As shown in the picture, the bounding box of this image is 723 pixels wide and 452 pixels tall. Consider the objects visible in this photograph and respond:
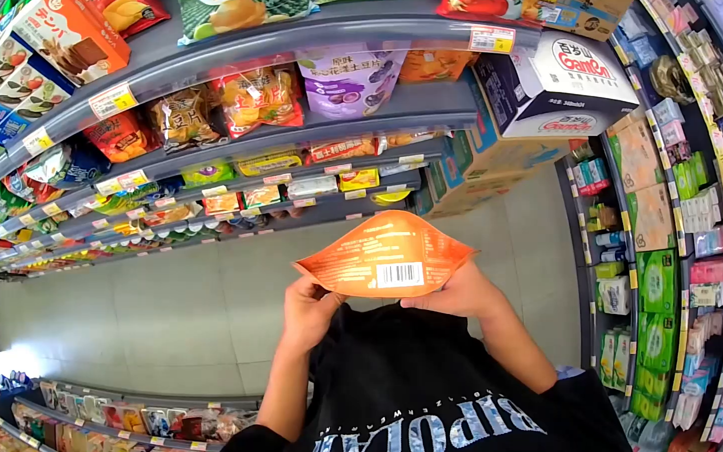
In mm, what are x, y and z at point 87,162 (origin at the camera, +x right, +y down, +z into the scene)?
(-545, -134, 422)

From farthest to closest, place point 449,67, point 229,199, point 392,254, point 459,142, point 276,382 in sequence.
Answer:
point 229,199
point 459,142
point 449,67
point 276,382
point 392,254

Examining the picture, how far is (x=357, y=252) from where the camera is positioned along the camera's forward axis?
27.8 centimetres

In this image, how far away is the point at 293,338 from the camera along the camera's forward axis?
0.393 meters

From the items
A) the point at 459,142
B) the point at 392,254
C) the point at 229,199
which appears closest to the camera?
the point at 392,254

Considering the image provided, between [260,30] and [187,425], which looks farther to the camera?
[187,425]

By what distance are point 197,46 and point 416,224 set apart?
31.4 cm

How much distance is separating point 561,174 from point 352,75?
1655 millimetres

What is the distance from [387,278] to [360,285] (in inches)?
0.97

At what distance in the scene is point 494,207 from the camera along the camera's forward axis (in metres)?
1.401

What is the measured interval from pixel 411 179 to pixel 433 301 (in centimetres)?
76.6

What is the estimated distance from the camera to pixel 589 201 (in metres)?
1.445

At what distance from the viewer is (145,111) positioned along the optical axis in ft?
1.457

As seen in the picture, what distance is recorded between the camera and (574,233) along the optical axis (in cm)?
151.8

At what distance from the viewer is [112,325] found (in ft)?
4.290

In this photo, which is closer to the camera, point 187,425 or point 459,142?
point 459,142

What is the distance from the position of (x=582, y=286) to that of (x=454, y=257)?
5.786 feet

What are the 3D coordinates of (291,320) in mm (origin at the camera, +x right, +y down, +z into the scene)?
(-94, 128, 396)

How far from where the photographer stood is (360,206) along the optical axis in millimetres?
1341

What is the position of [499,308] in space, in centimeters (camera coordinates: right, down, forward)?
(18.1, 10.5, 36.0)

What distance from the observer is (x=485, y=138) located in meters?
0.647

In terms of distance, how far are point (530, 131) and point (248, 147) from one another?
0.641 metres

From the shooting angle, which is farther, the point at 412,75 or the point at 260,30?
the point at 412,75
